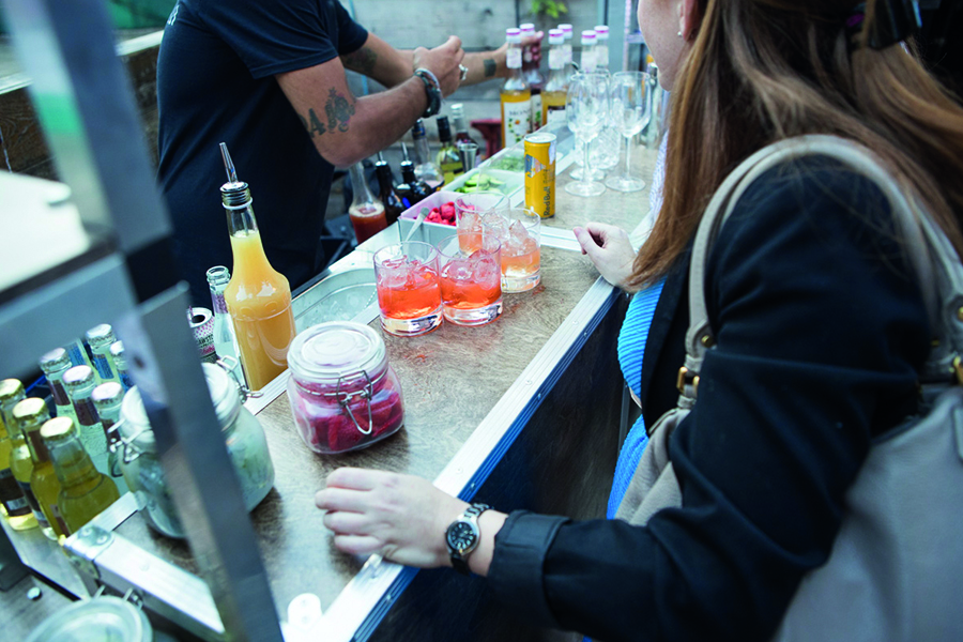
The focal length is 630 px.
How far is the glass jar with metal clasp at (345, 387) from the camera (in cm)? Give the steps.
Endpoints: (344, 320), (344, 452)
Actual size ~ 19.4 cm
Apparent size = 452 - 320 = 132 px
Distance = focal length * actual size / apparent size = 630 * 19.4 / 132 = 92.6 cm
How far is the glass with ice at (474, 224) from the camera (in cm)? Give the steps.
Endpoints: (468, 194), (468, 255)
Actual size ~ 13.5 cm
Apparent size = 255 - 194 = 61 px
Distance = focal length * actual size / apparent size = 630 * 13.5 / 61 = 139.4 cm
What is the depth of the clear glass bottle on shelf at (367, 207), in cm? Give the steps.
Endpoints: (351, 165), (374, 234)
Actual size ~ 23.0 cm
Apparent size = sqrt((374 - 351)**2 + (234 - 165)**2) = 73 px
Distance = focal length * actual size / apparent size = 630 * 23.0 / 73 = 198.5 cm
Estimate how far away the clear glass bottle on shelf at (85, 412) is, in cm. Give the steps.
Endpoints: (82, 365), (99, 470)
Actual size ~ 15.2 cm
Apparent size = sqrt((99 - 82)**2 + (470 - 365)**2) = 106 px
Distance = focal length * actual size / apparent size = 630 * 15.2 / 106 = 90.3 cm
